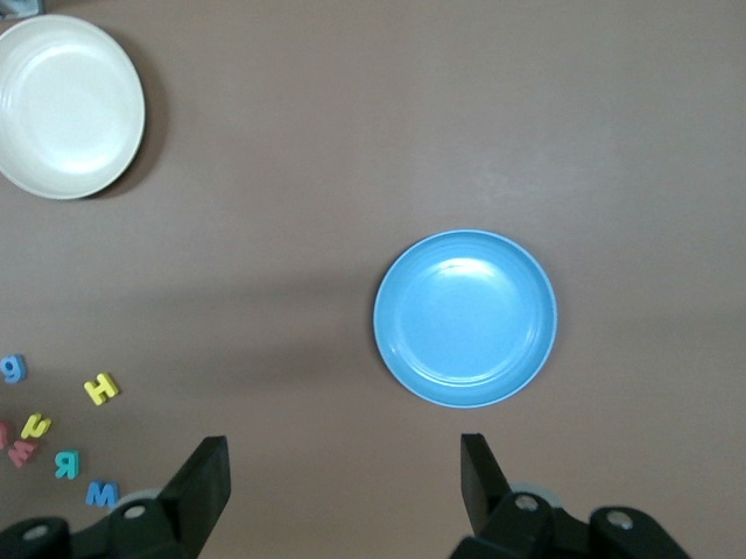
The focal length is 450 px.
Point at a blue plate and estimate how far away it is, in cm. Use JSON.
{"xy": [464, 315], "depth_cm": 50.8}
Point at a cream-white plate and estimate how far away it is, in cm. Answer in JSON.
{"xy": [71, 87], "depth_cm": 51.8}
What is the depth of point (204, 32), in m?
0.505
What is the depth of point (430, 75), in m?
0.493
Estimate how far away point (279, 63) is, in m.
0.502
